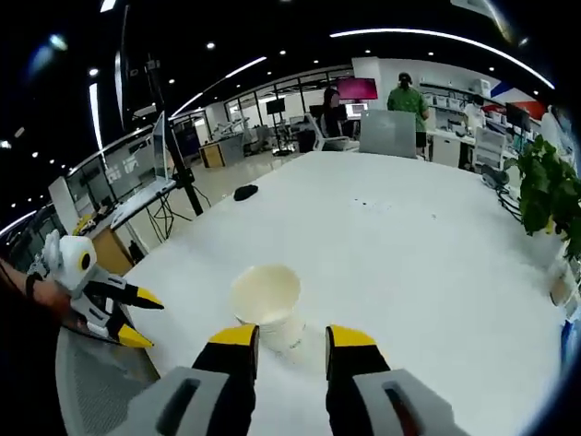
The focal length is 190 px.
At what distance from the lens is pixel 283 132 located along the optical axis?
462.3cm

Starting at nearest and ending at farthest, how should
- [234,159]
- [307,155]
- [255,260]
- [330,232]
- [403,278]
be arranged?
[403,278] < [255,260] < [330,232] < [307,155] < [234,159]

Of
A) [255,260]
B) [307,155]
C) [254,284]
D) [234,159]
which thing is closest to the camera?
[254,284]

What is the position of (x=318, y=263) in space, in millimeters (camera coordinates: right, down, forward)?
(53, 85, 356)

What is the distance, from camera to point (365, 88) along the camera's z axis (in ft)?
6.940

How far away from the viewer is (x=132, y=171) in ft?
13.272

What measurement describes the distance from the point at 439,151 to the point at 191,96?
19.425 ft

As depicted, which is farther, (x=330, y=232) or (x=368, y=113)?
(x=368, y=113)

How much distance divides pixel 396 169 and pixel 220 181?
3441 mm

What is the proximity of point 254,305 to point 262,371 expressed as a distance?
0.357 ft

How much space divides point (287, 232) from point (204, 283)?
22.3 cm

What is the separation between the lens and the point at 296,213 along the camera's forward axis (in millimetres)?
530

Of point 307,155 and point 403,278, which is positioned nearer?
point 403,278

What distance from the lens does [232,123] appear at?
15.543 feet

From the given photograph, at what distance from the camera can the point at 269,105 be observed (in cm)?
368.3

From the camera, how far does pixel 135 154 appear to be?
4.021 meters

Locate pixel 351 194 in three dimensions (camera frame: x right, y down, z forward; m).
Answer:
(0.190, -0.076, 0.579)

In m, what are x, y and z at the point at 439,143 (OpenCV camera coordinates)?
(1.860, -0.980, 1.774)

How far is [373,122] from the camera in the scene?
126.6 cm

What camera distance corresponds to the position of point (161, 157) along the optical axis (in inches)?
20.61

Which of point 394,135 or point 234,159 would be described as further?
point 234,159

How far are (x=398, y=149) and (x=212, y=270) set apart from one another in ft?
4.647

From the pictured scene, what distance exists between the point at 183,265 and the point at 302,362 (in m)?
0.360
